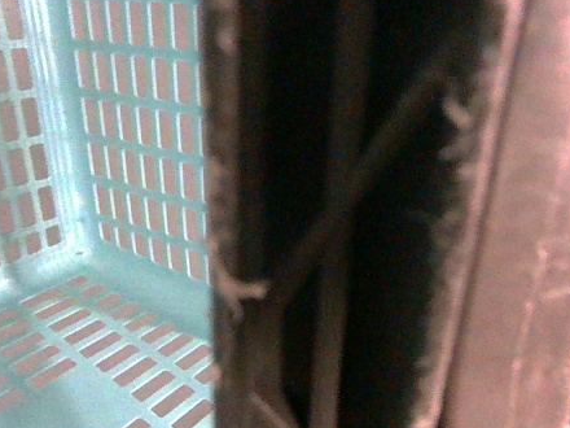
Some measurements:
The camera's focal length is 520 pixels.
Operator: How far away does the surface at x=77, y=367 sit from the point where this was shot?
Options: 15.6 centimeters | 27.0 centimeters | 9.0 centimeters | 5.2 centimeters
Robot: 27.0 centimeters
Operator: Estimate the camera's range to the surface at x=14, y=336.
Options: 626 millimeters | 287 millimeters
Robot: 287 millimeters
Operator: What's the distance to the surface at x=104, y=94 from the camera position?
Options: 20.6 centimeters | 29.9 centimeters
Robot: 29.9 centimeters
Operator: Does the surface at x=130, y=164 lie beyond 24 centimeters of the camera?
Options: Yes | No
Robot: Yes
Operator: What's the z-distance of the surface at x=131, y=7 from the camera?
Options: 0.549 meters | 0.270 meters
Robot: 0.270 meters
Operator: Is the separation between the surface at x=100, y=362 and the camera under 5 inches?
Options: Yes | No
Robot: No
